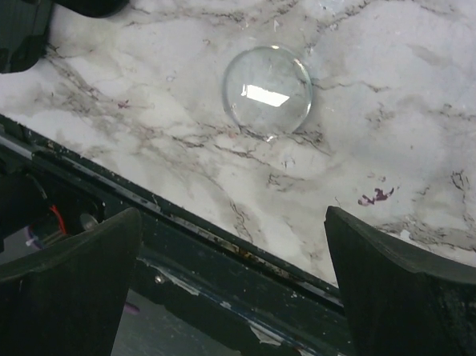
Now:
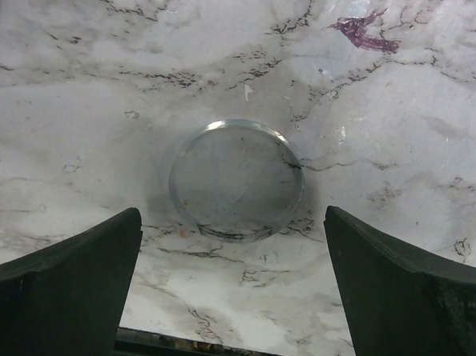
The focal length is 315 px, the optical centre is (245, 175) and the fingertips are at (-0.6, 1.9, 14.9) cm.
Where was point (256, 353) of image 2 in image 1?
[283, 271]
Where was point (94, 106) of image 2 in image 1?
[186, 36]
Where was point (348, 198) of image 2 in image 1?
[349, 116]
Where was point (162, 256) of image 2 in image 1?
[216, 152]
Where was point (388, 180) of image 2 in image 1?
[381, 102]
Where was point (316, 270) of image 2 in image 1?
[325, 183]
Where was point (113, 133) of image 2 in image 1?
[195, 54]
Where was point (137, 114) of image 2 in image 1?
[209, 42]
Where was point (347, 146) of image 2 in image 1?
[346, 69]
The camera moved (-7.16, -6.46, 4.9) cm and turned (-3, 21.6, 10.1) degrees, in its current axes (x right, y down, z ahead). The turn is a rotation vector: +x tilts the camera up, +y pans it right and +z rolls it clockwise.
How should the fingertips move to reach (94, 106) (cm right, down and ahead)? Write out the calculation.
In image 1: (186, 36)
Lens distortion: small
Corrected for the turn = (186, 36) rotated by (3, -21.6, -10.1) degrees = (11, 15)
Disparity in y = 15 - 106 = -91 px
Pixels from centre = 15 - 175 = -160 px
Depth = (focal length · move down - pixels from centre · move ahead) / disparity = (315 · (-6.46) - (-160) · 4.9) / (-91) = (-2034.9 - (-784)) / (-91) = -1250.9 / (-91) = 13.7 cm
Right of the camera = (x - centre x) · depth / focal length = (94 - 245) · 13.7 / 315 = -6.6 cm
Down from the camera = (y - centre y) · depth / focal length = (106 - 175) · 13.7 / 315 = -3.0 cm
Offset = (right, down, depth) - fingertips = (-6.6, -3.0, 13.7) - (-0.6, 1.9, 14.9) = (-6.0, -4.9, -1.2) cm
Between the fingers? no
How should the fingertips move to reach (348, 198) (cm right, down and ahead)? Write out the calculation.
In image 1: (349, 116)
Lens distortion: small
Corrected for the turn = (349, 116) rotated by (3, -21.6, -10.1) degrees = (215, 95)
Disparity in x = 215 - 348 = -133 px
Pixels from centre = 215 - 245 = -30 px
Depth = (focal length · move right - pixels from centre · move ahead) / disparity = (315 · (-7.16) - (-30) · 4.9) / (-133) = (-2255.4 - (-147)) / (-133) = -2108.4 / (-133) = 15.9 cm
Right of the camera = (x - centre x) · depth / focal length = (348 - 245) · 15.9 / 315 = 5.2 cm
Down from the camera = (y - centre y) · depth / focal length = (198 - 175) · 15.9 / 315 = 1.2 cm
Offset = (right, down, depth) - fingertips = (5.2, 1.2, 15.9) - (-0.6, 1.9, 14.9) = (5.8, -0.7, 1.0) cm
Between the fingers? no
